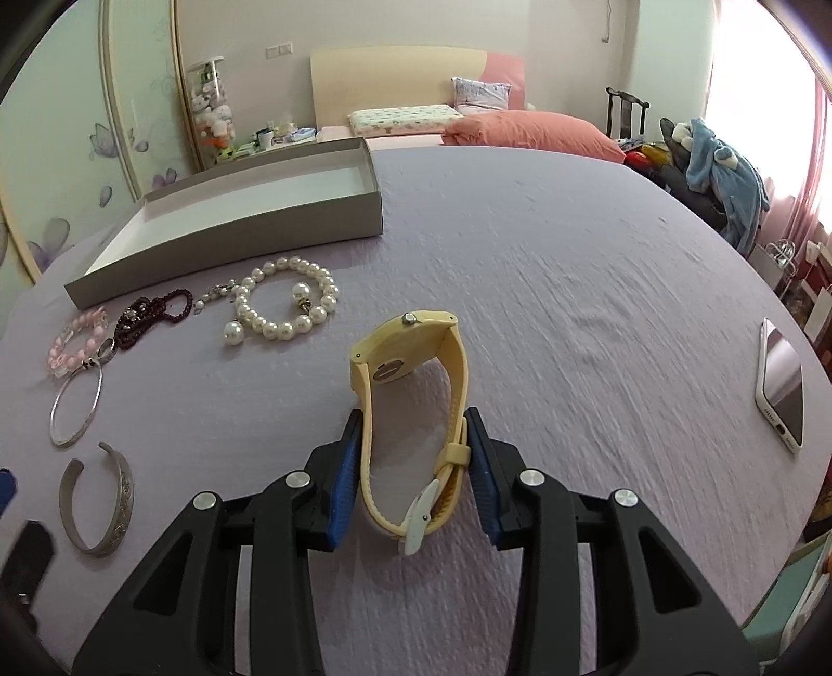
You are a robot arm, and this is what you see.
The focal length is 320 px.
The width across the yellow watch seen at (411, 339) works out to 3.5 centimeters.
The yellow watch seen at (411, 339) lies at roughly 12.1 centimeters from the camera.
